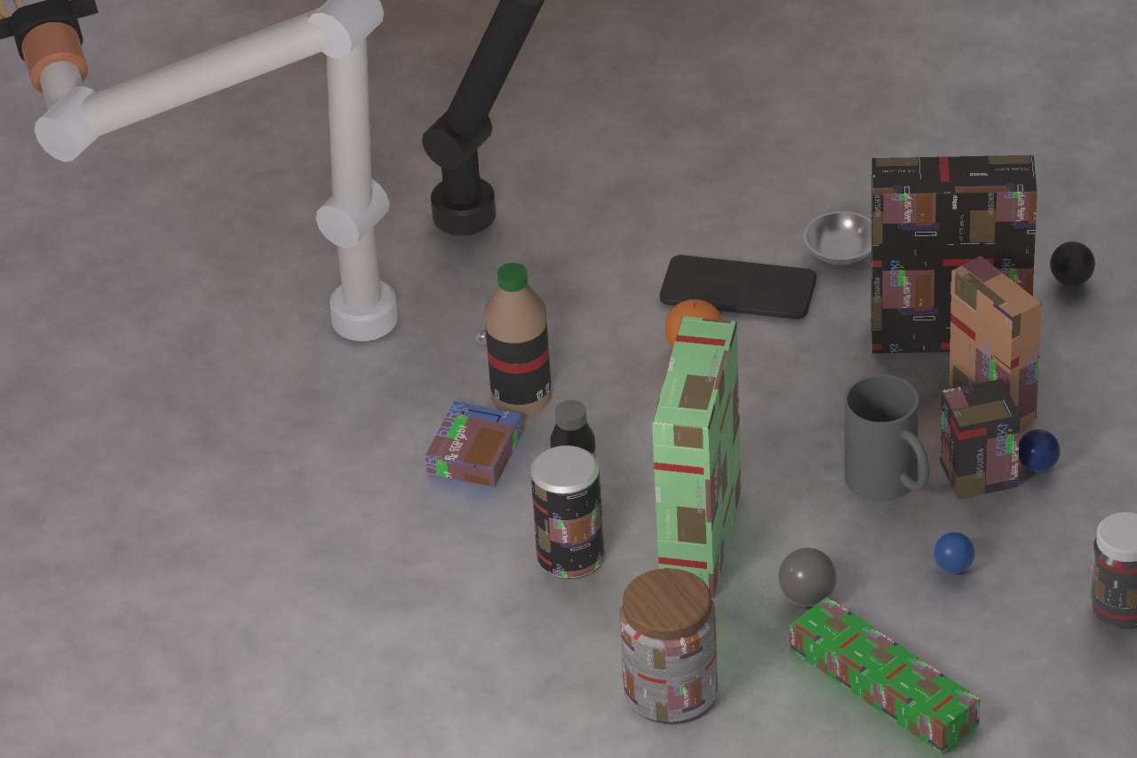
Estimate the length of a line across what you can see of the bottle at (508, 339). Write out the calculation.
True size ≈ 6.1 cm
Endpoints: (487, 341), (547, 336)
Size in the image = √((547 - 487)² + (341 - 336)²) = 60 px
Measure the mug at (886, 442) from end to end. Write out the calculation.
True size ≈ 12.4 cm
Endpoints: (886, 375), (886, 500)
Size in the image = 500 - 375 = 125 px
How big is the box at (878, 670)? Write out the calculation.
True size ≈ 19.9 cm
Endpoints: (800, 617), (969, 732)
Size in the image = √((969 - 800)² + (732 - 617)²) = 204 px
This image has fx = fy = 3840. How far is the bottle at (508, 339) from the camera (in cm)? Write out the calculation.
Depth = focal length · true size / size in the image = 3840 · 6.1 / 60 = 390.4 cm
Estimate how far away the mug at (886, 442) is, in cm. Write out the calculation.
Depth = focal length · true size / size in the image = 3840 · 12.4 / 125 = 380.9 cm
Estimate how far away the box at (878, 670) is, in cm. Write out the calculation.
Depth = focal length · true size / size in the image = 3840 · 19.9 / 204 = 374.6 cm
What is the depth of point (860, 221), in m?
4.091
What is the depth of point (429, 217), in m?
4.161
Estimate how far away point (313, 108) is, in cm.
431.4
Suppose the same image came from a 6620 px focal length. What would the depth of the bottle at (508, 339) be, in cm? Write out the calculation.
Depth = focal length · true size / size in the image = 6620 · 6.1 / 60 = 673.0 cm
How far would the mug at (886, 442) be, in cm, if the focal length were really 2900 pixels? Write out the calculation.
Depth = focal length · true size / size in the image = 2900 · 12.4 / 125 = 287.7 cm
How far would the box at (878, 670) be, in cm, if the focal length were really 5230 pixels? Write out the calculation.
Depth = focal length · true size / size in the image = 5230 · 19.9 / 204 = 510.2 cm
